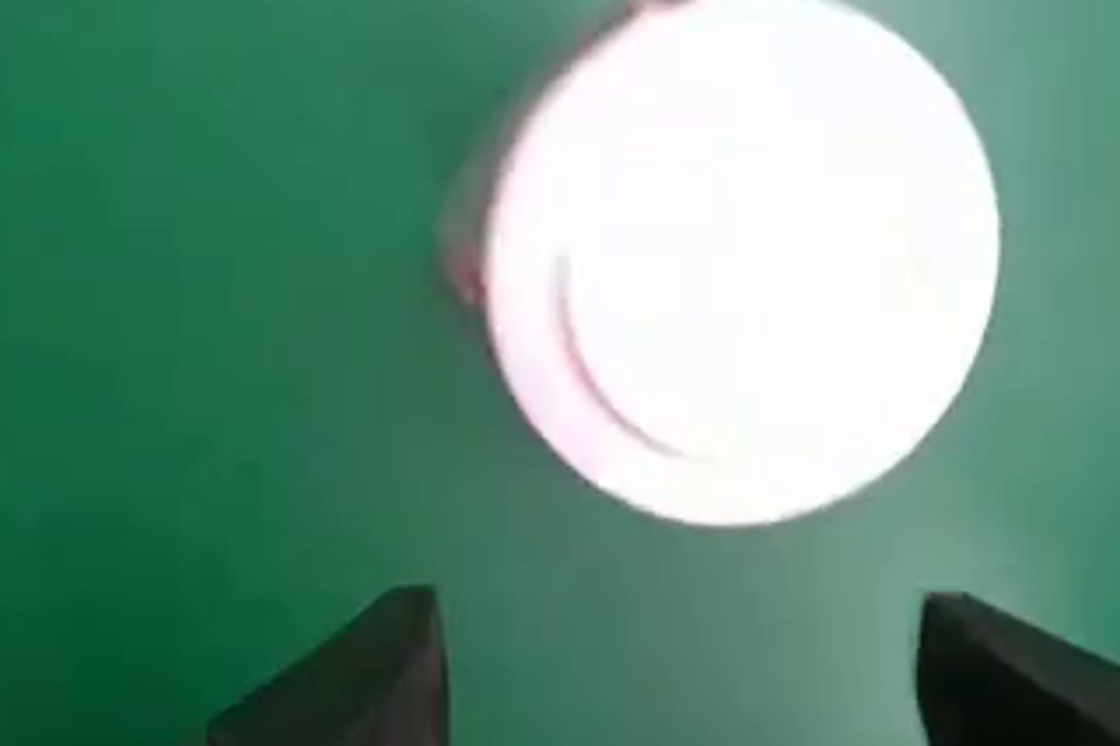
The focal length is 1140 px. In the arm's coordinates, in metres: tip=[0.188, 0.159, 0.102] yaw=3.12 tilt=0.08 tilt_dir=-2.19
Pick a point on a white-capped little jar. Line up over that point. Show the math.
White-capped little jar: pixel (747, 253)
Spot straight below the gripper: (622, 373)
Offset right in the picture ≈ 0.005 m
Offset up in the picture ≈ 0.035 m
Picture right, in the arm's axes = (cos(yaw), sin(yaw)) = (cos(3.12), sin(3.12)) = (-1.000, 0.022)
Picture up, in the arm's axes = (-sin(yaw), cos(yaw)) = (-0.022, -1.000)
Move = offset right × picture right + offset up × picture up = 0.005 × (-1.000, 0.022) + 0.035 × (-0.022, -1.000) = (-0.006, -0.035) m
Target = tip + move = (0.188, 0.159) + (-0.006, -0.035) = (0.182, 0.124) m
Length of the move = √((-0.006)² + (-0.035)²) = 0.036 m
Lined up before moving (within 0.02 m)? 0.036 ≥ 0.02, so no
